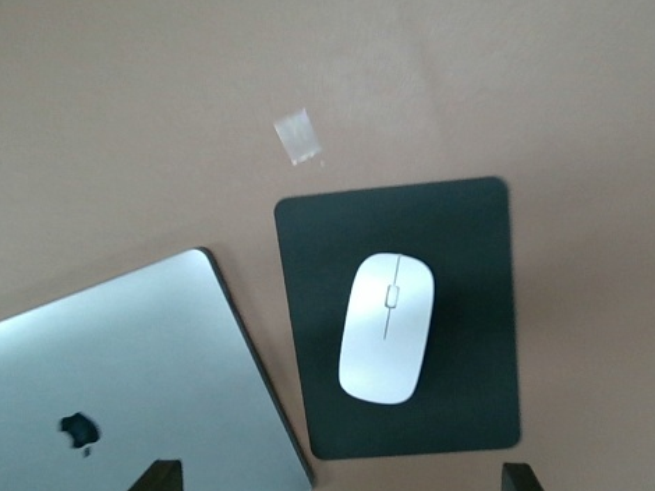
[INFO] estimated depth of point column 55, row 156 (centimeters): 40.2
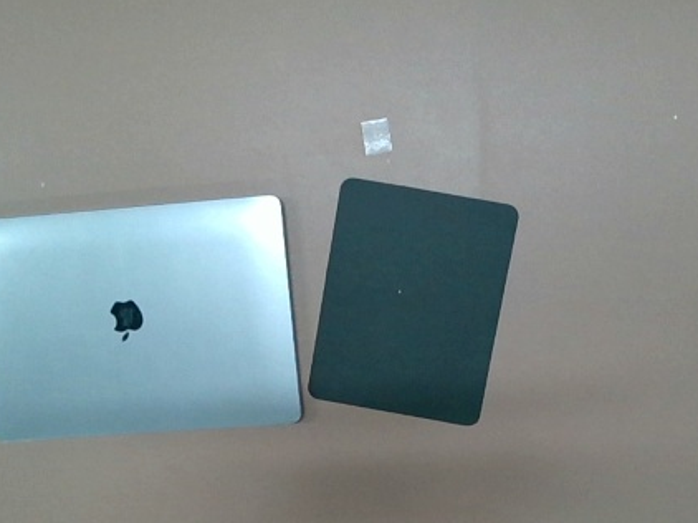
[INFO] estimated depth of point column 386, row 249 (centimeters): 58.7
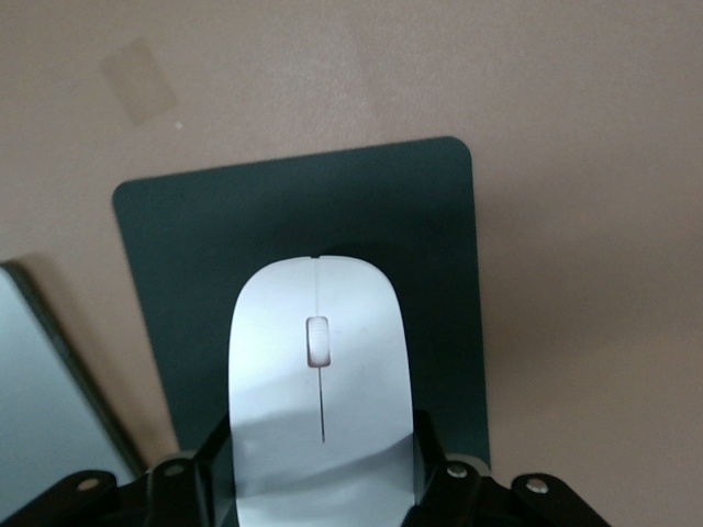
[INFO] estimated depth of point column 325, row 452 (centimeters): 13.0
